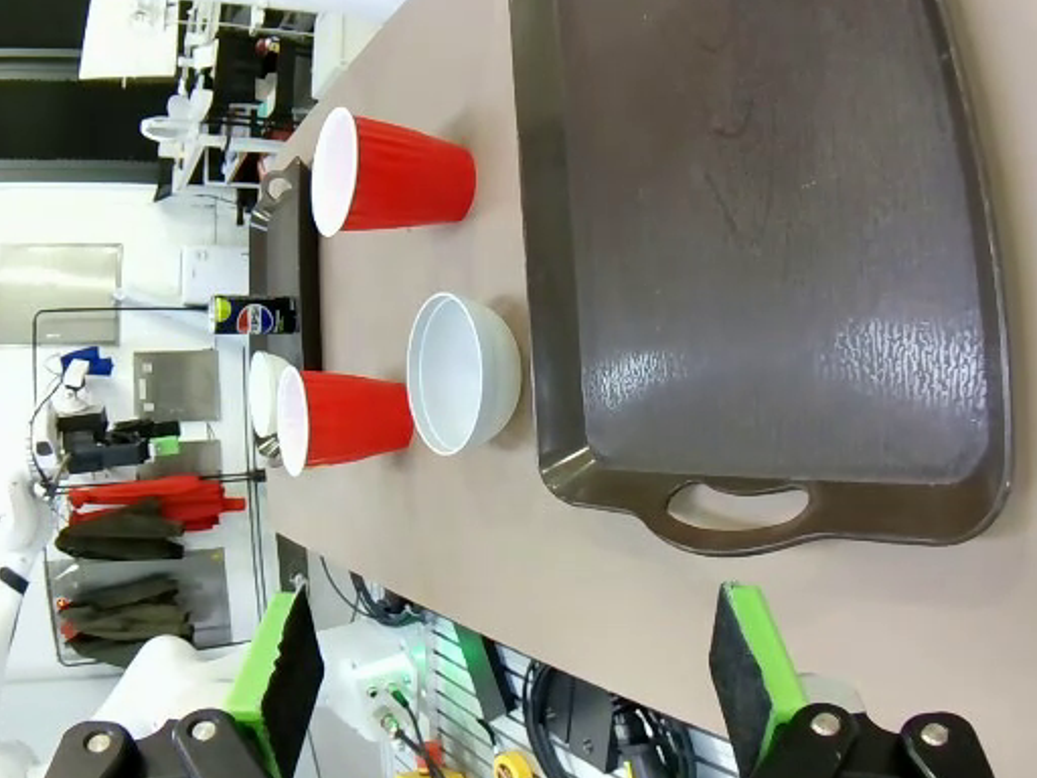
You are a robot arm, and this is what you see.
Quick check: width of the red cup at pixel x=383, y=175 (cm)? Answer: 7.6 centimetres.
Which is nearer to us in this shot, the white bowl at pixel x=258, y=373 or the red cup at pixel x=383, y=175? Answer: The red cup.
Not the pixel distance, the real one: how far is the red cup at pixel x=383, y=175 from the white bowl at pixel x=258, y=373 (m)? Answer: 0.540 metres.
